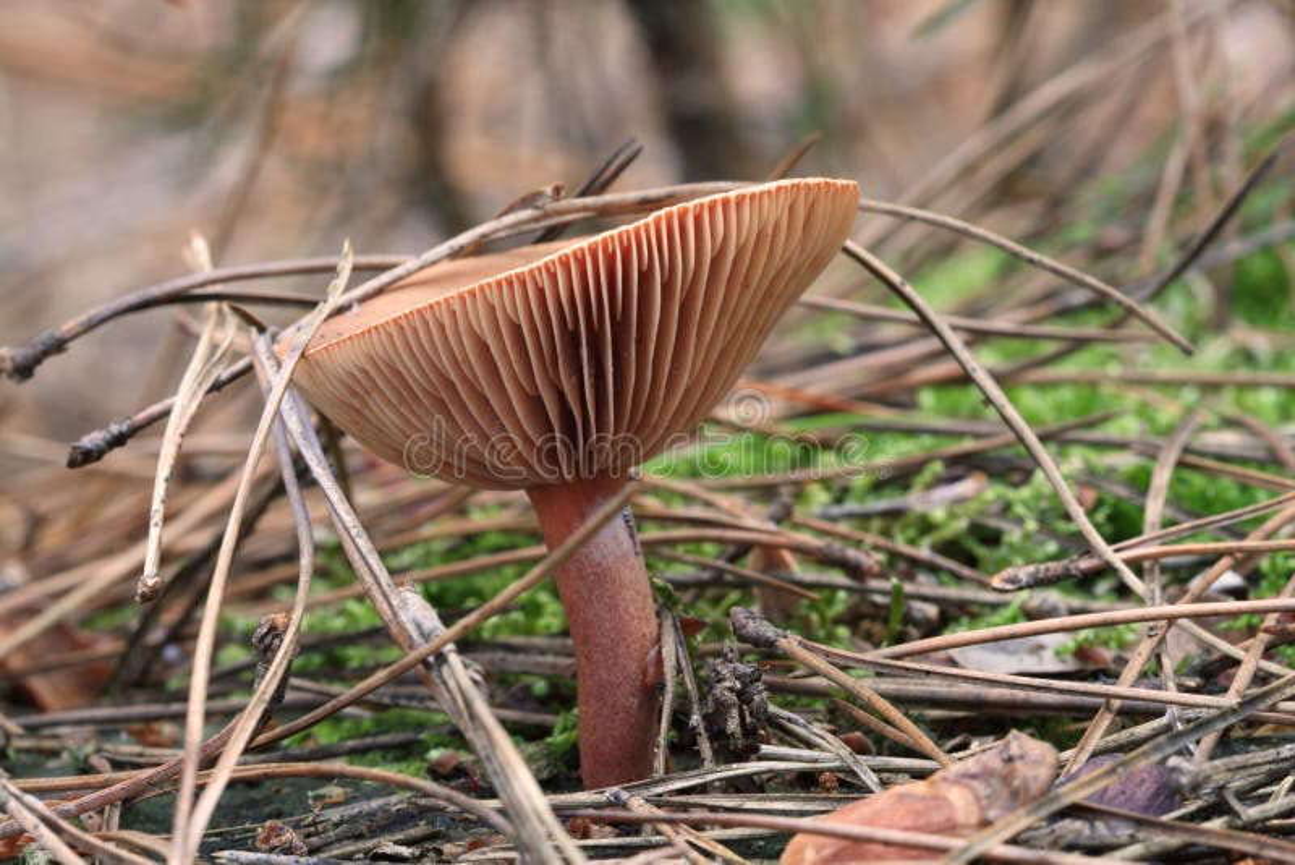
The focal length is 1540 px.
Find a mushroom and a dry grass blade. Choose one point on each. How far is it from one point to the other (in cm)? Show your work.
Mushroom: at (578, 392), depth ≈ 16.3 cm
Dry grass blade: at (287, 635), depth ≈ 15.5 cm
Gap in the image plane ≈ 3.8 cm
Depth gap = 16.3 − 15.5 = 0.8 cm
Distance = √(gap in the image plane² + depth gap²) = √(3.8² + 0.8²) = 3.9 cm
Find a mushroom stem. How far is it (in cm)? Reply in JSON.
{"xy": [606, 630], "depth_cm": 17.3}
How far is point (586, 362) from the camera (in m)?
0.159
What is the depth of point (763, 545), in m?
0.198
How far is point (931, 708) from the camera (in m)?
0.173
